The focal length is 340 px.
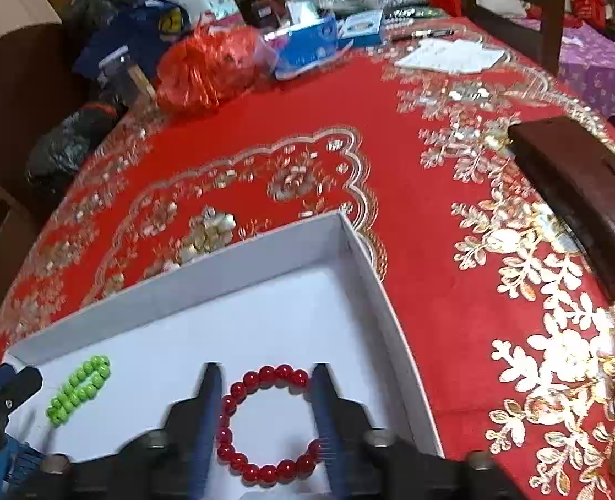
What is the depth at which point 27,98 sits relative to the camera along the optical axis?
81.0cm

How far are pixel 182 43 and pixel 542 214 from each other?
0.583 metres

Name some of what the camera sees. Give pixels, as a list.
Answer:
- brown wallet (598, 206)
- red bead bracelet (267, 426)

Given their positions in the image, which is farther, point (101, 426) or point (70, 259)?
point (70, 259)

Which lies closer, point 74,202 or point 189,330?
point 189,330

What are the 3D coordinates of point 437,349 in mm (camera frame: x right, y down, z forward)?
(68, 48, 160)

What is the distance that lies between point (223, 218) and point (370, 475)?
25.4cm

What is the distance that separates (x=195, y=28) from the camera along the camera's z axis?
25.01 inches

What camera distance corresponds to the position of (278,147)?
347 mm

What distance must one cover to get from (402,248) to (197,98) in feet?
1.468

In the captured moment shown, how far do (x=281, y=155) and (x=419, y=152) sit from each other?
5.41 inches

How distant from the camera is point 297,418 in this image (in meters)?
0.154

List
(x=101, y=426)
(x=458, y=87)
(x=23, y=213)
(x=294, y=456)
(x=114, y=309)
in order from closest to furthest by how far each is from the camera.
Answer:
(x=294, y=456) → (x=101, y=426) → (x=114, y=309) → (x=458, y=87) → (x=23, y=213)

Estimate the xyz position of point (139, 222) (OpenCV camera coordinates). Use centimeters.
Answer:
(-18.5, -3.4, 34.5)

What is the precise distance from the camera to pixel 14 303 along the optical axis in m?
0.351

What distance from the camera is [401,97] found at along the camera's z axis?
0.350 meters

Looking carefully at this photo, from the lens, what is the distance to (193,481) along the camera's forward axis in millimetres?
61

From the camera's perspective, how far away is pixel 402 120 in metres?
0.314
